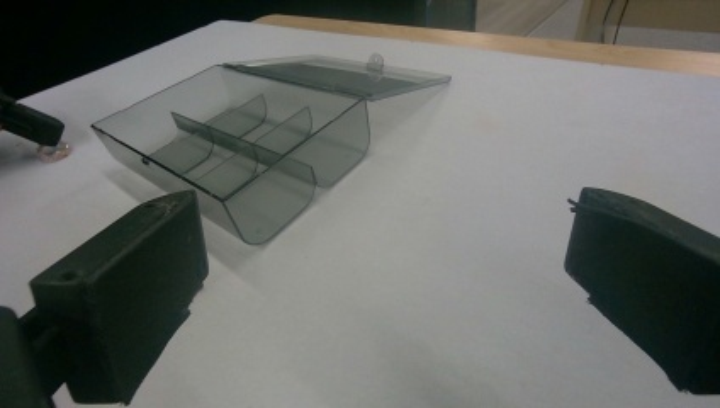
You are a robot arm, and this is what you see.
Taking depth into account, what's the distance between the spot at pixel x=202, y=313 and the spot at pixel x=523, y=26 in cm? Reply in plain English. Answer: The vector from the spot at pixel x=202, y=313 to the spot at pixel x=523, y=26 has a length of 254 cm.
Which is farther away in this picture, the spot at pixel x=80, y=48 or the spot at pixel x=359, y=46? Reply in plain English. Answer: In terms of distance to the camera, between the spot at pixel x=80, y=48 and the spot at pixel x=359, y=46 the larger belongs to the spot at pixel x=80, y=48.
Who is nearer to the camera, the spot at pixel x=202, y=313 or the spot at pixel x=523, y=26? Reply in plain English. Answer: From the camera's viewpoint, the closer of the spot at pixel x=202, y=313 and the spot at pixel x=523, y=26 is the spot at pixel x=202, y=313.
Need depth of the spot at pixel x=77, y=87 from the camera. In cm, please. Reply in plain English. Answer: From the lens, the spot at pixel x=77, y=87 is about 49 cm away.
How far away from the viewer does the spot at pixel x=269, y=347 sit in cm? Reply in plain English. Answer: The estimated depth of the spot at pixel x=269, y=347 from the camera is 17 cm.
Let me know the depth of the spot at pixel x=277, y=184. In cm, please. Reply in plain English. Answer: From the viewpoint of this photo, the spot at pixel x=277, y=184 is 21 cm away.
